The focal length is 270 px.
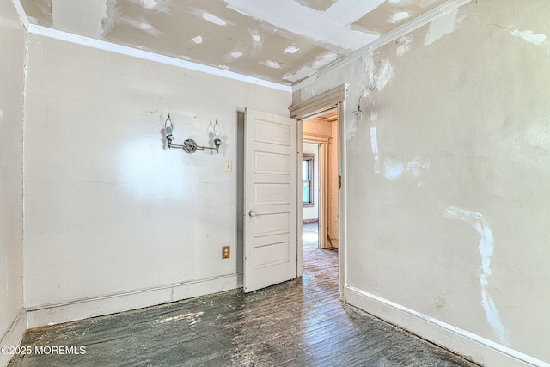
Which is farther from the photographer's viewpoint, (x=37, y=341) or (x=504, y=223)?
(x=37, y=341)

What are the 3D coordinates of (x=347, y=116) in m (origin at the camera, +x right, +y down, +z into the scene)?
(0.68, -0.63, 2.59)

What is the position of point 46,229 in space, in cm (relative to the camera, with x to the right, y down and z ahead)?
(-174, 35, 210)

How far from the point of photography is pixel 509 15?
5.18 ft

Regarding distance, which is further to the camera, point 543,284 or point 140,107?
point 140,107

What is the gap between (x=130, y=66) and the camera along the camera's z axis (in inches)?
95.7

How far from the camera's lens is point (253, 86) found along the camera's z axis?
307 centimetres

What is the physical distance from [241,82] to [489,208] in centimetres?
248

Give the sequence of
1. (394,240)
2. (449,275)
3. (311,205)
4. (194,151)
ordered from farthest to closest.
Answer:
(311,205) > (194,151) > (394,240) > (449,275)

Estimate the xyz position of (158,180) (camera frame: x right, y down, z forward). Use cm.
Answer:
(-108, -3, 254)

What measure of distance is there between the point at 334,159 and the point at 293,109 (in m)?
2.09

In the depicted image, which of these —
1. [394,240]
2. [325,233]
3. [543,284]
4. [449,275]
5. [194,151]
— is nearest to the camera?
[543,284]

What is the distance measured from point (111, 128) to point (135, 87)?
17.0 inches

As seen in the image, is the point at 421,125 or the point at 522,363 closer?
the point at 522,363

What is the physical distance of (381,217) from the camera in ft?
7.50

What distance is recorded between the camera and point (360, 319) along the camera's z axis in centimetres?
224

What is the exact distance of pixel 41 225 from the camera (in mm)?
2082

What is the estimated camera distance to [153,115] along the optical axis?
2525 millimetres

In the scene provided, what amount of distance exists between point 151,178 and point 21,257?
105 centimetres

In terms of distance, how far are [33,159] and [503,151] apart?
3.18 metres

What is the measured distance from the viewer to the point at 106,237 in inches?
90.8

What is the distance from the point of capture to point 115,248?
2344 mm

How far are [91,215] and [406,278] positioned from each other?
2.56 metres
